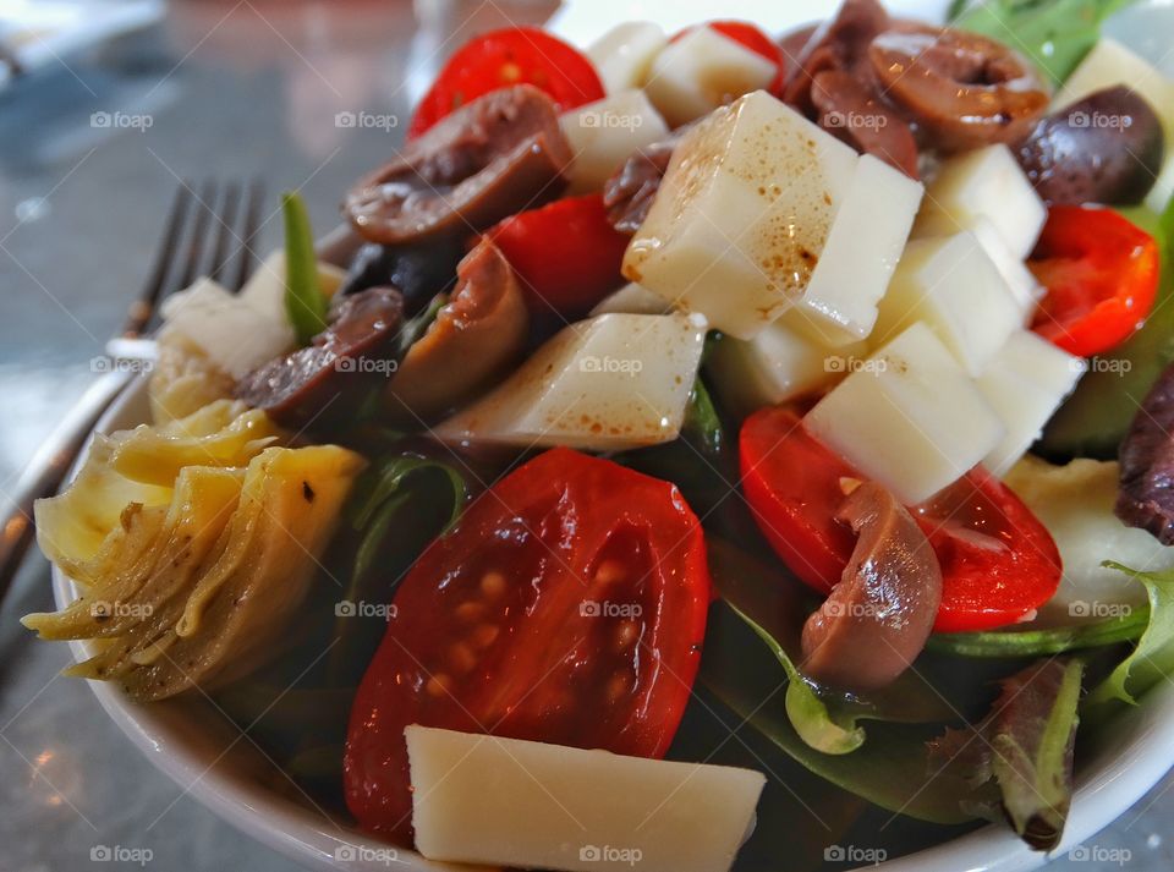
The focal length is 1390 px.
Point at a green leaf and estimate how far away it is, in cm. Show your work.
Location: (1041, 639)
Opposite edges: (928, 648), (1144, 626)
Span in pixels = sqrt((1144 - 928)^2 + (648 - 626)^2) = 217 px
Physical span ≈ 1.9 cm
Distance from the camera = focal length * physical span / span in pixels = 1390 * 1.9 / 217 = 12.2 cm
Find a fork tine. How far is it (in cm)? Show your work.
Location: (159, 266)
Opposite edges: (132, 338), (188, 187)
Span in pixels = sqrt((188 - 132)^2 + (338 - 187)^2) = 161 px
Physical span ≈ 2.5 cm
Distance from the camera = focal length * physical span / span in pixels = 1390 * 2.5 / 161 = 21.6 cm
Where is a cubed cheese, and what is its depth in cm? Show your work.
Location: (593, 388)
Opposite edges: (439, 437), (701, 349)
Span in pixels = sqrt((701 - 439)^2 + (437 - 349)^2) = 276 px
Physical span ≈ 2.5 cm
Distance from the camera = focal length * physical span / span in pixels = 1390 * 2.5 / 276 = 12.6 cm
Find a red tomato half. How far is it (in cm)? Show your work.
Location: (538, 625)
Opposite edges: (344, 768), (692, 515)
Span in pixels = sqrt((692 - 344)^2 + (768 - 515)^2) = 430 px
Physical span ≈ 3.8 cm
Distance from the camera = focal length * physical span / span in pixels = 1390 * 3.8 / 430 = 12.3 cm
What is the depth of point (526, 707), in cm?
11.9
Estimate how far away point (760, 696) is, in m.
0.122
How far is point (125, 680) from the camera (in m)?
0.121
